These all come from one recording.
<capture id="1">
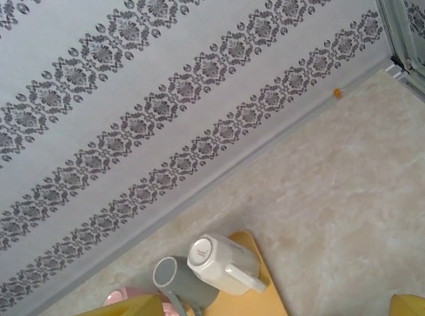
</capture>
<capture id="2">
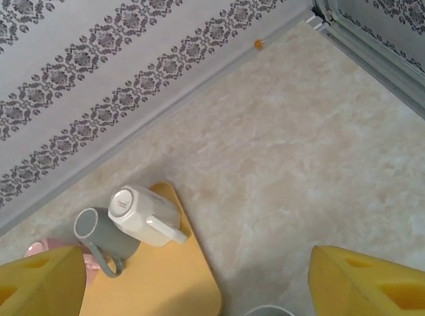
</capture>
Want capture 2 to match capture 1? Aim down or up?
up
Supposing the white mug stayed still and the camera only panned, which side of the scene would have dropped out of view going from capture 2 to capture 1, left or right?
right
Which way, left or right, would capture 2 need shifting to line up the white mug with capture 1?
right
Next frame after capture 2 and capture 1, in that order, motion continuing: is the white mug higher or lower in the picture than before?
lower
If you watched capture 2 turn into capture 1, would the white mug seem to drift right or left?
right
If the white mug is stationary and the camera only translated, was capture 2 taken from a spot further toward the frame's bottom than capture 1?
yes
